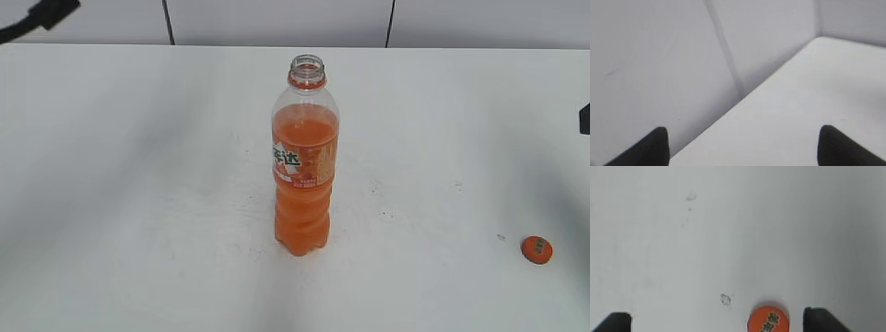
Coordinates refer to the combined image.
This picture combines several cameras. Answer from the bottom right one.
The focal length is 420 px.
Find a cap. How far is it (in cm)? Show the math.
Location: (768, 325)
Endpoints: (747, 326), (789, 326)
Size in the image = 789 - 747 = 42 px
Actual size ≈ 2.8 cm
Distance from the camera = focal length * actual size / size in the image = 420 * 2.8 / 42 = 28.0 cm
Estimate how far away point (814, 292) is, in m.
0.295
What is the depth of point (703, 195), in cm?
31.7
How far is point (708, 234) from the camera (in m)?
0.313
